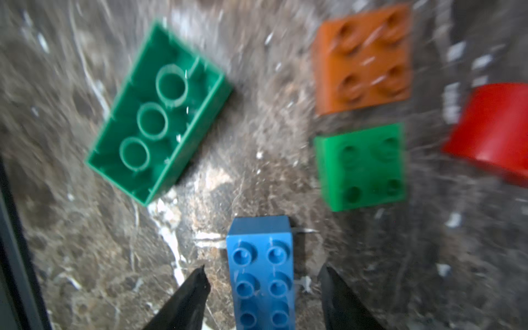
The gripper tips — how far from the blue brick at [259, 239]?
About 2.1 centimetres

In order to align with the green brick at [360, 158], should the arm translate left or right?
Right

Gripper-frame vertical error to the green brick at [360, 158]?
Up by 5.6 centimetres

how far do the fingers have to go forward to get to the green brick at [360, 158]
About 1.2 centimetres

